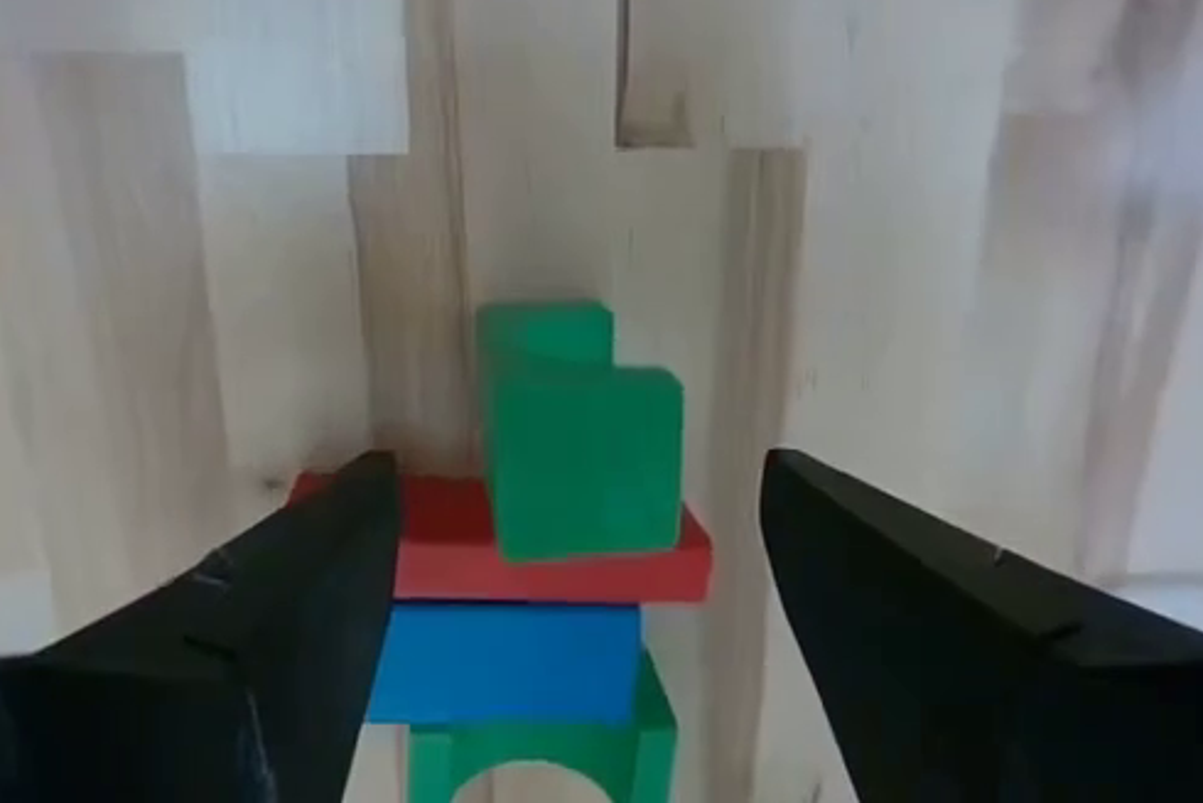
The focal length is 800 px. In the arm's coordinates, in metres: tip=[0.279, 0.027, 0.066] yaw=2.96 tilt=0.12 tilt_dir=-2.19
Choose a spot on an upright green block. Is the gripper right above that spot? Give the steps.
Upright green block: at (585, 443)
Where the gripper would land: (585, 447)
Gap right in the image ~ 0.000 m
Gap up in the image ~ 0.001 m
Image right, in the arm's axes = (cos(yaw), sin(yaw)) = (cos(2.96), sin(2.96)) = (-0.984, 0.181)
Image up, in the arm's axes = (-sin(yaw), cos(yaw)) = (-0.181, -0.984)
Move = gap right * image right + gap up * image up = 0.000 * (-0.984, 0.181) + 0.001 * (-0.181, -0.984) = (0.000, -0.001) m
New position = tip + move = (0.279, 0.027) + (0.000, -0.001) = (0.279, 0.026) m
Distance to move = sqrt(0.000**2 + (-0.001)**2) = 0.001 m
Lined up (within 0.02 m)? 0.001 < 0.02, so yes
